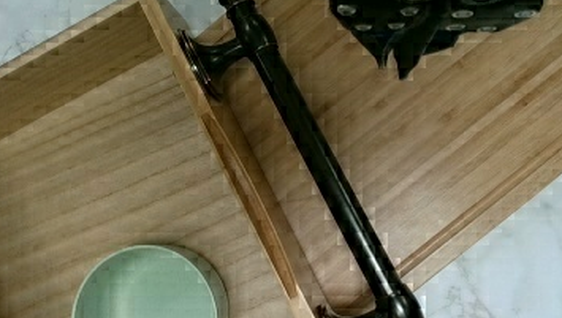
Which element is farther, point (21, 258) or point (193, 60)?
point (21, 258)

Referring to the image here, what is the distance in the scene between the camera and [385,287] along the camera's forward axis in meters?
0.341

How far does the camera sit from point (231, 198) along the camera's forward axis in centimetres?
42.4

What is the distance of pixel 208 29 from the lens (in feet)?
1.527

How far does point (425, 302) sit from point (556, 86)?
21.9 cm

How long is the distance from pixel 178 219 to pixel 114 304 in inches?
3.42

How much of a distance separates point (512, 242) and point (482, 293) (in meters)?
0.051

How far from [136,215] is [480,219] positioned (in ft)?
0.971

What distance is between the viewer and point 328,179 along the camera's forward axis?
1.165 ft

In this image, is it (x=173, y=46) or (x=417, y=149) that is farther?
(x=417, y=149)

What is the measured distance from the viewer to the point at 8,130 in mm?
447

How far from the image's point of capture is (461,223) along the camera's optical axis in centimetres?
41.4

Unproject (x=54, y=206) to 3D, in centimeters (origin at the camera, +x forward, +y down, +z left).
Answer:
(44.4, 4.2, 20.1)

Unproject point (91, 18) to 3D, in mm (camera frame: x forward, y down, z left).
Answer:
(378, -108, 145)

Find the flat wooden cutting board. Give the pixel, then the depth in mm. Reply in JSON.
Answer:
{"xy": [464, 125], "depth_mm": 420}

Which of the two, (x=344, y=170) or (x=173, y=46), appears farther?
(x=344, y=170)

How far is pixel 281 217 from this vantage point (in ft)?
1.319

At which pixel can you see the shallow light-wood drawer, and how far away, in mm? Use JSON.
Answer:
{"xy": [75, 163], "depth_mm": 445}

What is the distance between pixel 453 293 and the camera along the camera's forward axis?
0.421 metres
